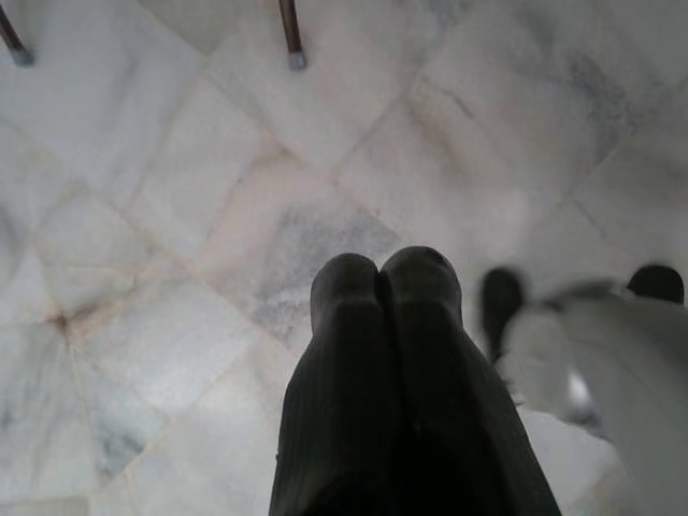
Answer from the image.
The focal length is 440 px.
- d(the spot at pixel (428, 27), the spot at pixel (366, 273)) (m): 0.59
- the spot at pixel (366, 273) range from camera (m): 0.09
- the spot at pixel (302, 34) to the spot at pixel (98, 426) straight line (m): 0.66
- line length the spot at pixel (145, 191) to the spot at pixel (291, 311) (m): 0.28
- distance from camera to the spot at pixel (98, 426) (m): 0.67
- estimated depth of the spot at pixel (428, 27) (m): 0.58
- lens-to-spot at pixel (302, 34) distance (m): 0.60
